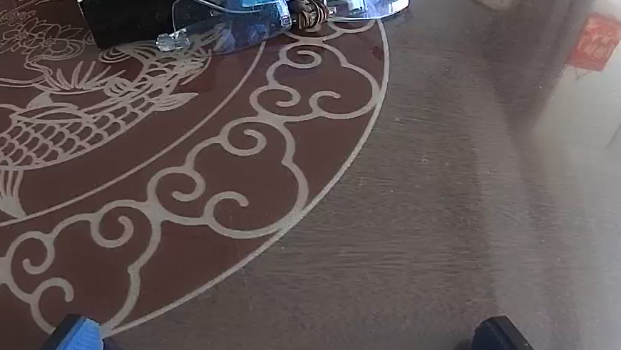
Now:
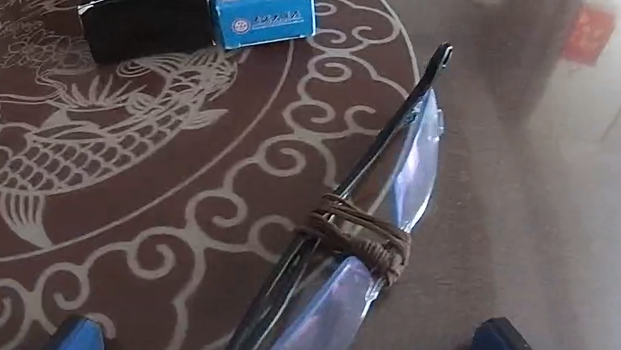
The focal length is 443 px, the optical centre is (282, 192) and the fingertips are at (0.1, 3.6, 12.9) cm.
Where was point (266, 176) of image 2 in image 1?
[227, 155]
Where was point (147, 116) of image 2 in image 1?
[123, 99]
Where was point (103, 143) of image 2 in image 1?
[79, 123]
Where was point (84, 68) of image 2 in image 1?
[70, 54]
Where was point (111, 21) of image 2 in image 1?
[106, 7]
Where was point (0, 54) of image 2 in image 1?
out of view
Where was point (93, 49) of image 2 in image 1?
[91, 32]
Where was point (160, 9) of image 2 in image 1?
out of view
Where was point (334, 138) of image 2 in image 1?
[296, 121]
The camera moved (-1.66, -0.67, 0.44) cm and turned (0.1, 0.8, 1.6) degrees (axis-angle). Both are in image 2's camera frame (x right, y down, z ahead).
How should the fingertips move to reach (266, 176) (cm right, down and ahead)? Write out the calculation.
In image 1: (227, 155)
Lens distortion: small
Without the rotation = (227, 155) rotated by (-0.1, -0.8, -1.6) degrees = (220, 157)
Shift in x = 220 - 266 = -46 px
Pixels from centre = 220 - 282 = -62 px
Depth = (focal length · move right - pixels from centre · move ahead) / shift = (443 · (-1.66) - (-62) · 0.44) / (-46) = (-735.38 - (-27.28)) / (-46) = -708.1 / (-46) = 15.4 cm
Right of the camera = (x - centre x) · depth / focal length = (266 - 282) · 15.4 / 443 = -0.6 cm
Down from the camera = (y - centre y) · depth / focal length = (176 - 192) · 15.4 / 443 = -0.6 cm
Offset = (right, down, depth) - fingertips = (-0.6, -0.6, 15.4) - (0.1, 3.6, 12.9) = (-0.7, -4.2, 2.5) cm
Would closing now pinch that exact spot? no
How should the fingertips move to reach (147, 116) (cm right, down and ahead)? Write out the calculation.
In image 1: (123, 99)
Lens distortion: too large to triangulate
Depth ≈ 17.0 cm
Right of the camera ≈ -5.4 cm
Down from the camera ≈ -3.0 cm
Offset = (right, down, depth) - fingertips = (-5.4, -3.0, 17.0) - (0.1, 3.6, 12.9) = (-5.5, -6.6, 4.1) cm
Would closing now pinch that exact spot? no
